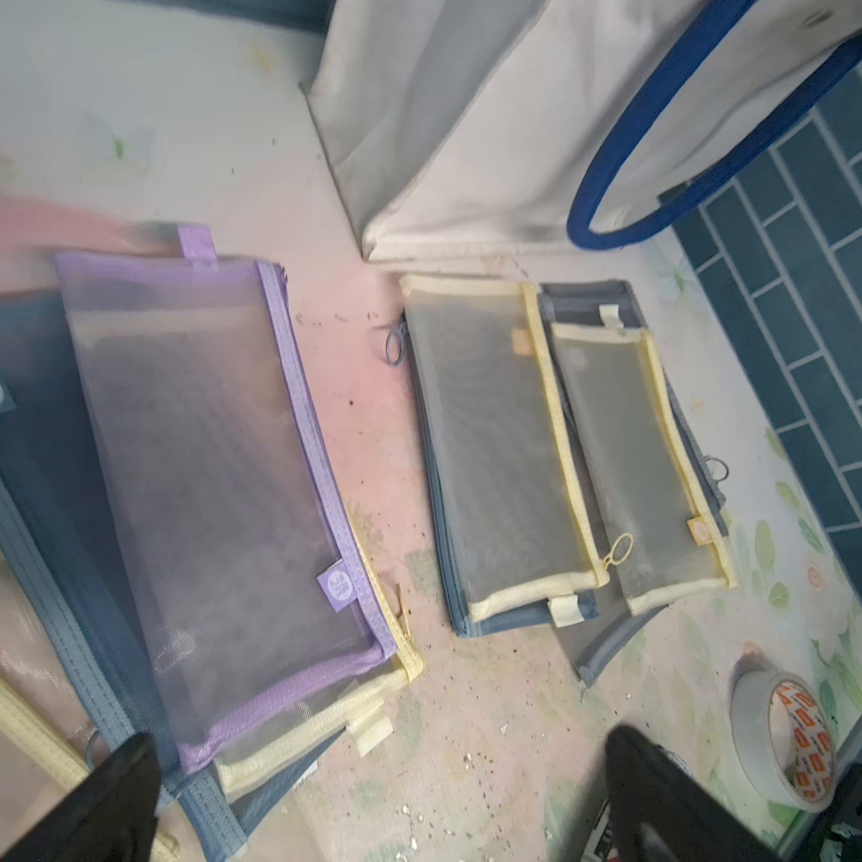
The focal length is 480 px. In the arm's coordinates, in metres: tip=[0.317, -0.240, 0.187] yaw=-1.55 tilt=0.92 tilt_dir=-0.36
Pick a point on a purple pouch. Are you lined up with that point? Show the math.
Purple pouch: pixel (256, 605)
Where the gripper would land if lowered vertically: (241, 691)
Error right in the picture ≈ 0.006 m
Error up in the picture ≈ 0.036 m
Picture right, in the arm's axes = (cos(yaw), sin(yaw)) = (cos(-1.55), sin(-1.55)) = (0.021, -1.000)
Picture up, in the arm's axes = (-sin(yaw), cos(yaw)) = (1.000, 0.021)
Move = error right · picture right + error up · picture up = 0.006 · (0.021, -1.000) + 0.036 · (1.000, 0.021) = (0.036, -0.005) m
Target = tip + move = (0.317, -0.240) + (0.036, -0.005) = (0.353, -0.245) m
Length of the move = √(0.036² + (-0.005)²) = 0.036 m
Lined up (within 0.02 m)? 0.036 ≥ 0.02, so no
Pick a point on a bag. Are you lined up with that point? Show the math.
Bag: pixel (510, 123)
Where the gripper would land if lowered vertically: (241, 691)
Error right in the picture ≈ 0.111 m
Error up in the picture ≈ 0.289 m
Picture right, in the arm's axes = (cos(yaw), sin(yaw)) = (cos(-1.55), sin(-1.55)) = (0.021, -1.000)
Picture up, in the arm's axes = (-sin(yaw), cos(yaw)) = (1.000, 0.021)
Move = error right · picture right + error up · picture up = 0.111 · (0.021, -1.000) + 0.289 · (1.000, 0.021) = (0.291, -0.105) m
Target = tip + move = (0.317, -0.240) + (0.291, -0.105) = (0.608, -0.345) m
Length of the move = √(0.291² + (-0.105)²) = 0.309 m
Lined up (within 0.02 m)? 0.309 ≥ 0.02, so no
